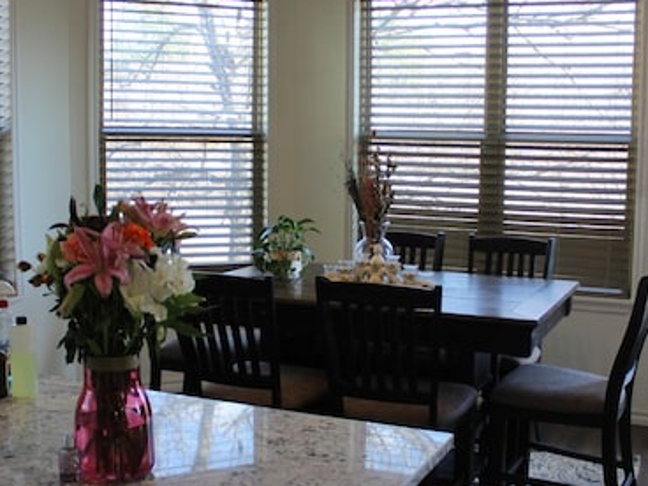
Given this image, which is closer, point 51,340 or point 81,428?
point 81,428

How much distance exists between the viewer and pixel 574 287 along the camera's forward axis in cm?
400

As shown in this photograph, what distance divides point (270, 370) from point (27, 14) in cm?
226

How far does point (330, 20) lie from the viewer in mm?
5301

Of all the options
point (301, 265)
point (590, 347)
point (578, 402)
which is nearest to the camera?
point (578, 402)

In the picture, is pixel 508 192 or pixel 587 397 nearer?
pixel 587 397

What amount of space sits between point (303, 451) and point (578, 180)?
350 centimetres

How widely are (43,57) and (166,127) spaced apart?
2.51 ft

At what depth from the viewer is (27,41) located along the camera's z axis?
183 inches

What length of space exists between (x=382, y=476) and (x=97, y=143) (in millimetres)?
3774

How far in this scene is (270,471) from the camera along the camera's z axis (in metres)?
1.70

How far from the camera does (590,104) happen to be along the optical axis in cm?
489

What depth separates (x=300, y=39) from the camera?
5.35 meters

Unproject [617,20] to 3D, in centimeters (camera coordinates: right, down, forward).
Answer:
(148, -112, 480)

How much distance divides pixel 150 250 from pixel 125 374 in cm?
22

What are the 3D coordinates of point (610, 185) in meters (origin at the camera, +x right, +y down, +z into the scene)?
(1.47, -0.29, 4.89)

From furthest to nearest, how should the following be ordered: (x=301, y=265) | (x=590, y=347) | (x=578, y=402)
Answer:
1. (x=590, y=347)
2. (x=301, y=265)
3. (x=578, y=402)

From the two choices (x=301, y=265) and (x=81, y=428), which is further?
(x=301, y=265)

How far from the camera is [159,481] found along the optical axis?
1.65 meters

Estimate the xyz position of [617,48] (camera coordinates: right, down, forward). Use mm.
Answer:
(1482, -984, 4815)

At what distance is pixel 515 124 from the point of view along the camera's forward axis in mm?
5050

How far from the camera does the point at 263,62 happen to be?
5346mm

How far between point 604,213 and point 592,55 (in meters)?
0.81
